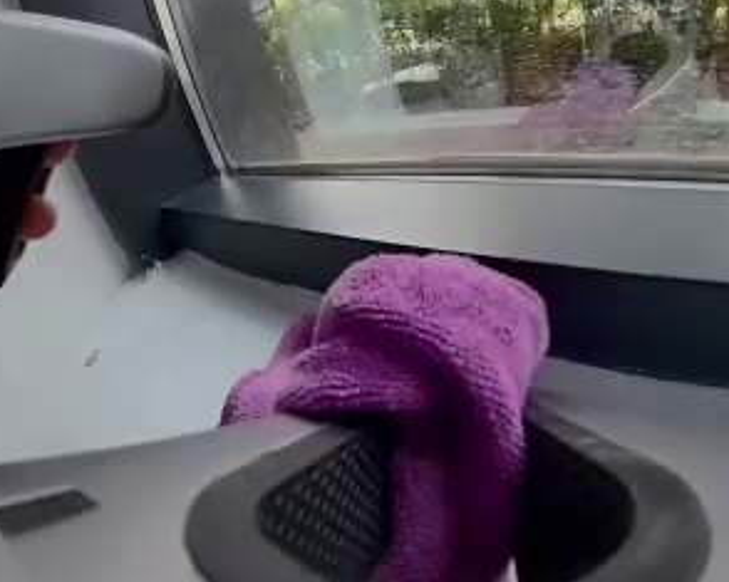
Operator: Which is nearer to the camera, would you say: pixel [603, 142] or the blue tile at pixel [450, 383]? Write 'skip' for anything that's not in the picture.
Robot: skip
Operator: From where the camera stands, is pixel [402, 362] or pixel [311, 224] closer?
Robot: Pixel [402, 362]
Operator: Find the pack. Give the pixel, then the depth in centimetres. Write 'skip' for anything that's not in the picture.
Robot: skip
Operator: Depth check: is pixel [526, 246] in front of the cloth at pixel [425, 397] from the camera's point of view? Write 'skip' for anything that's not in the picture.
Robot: No
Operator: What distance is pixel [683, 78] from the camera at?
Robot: 10.9 cm
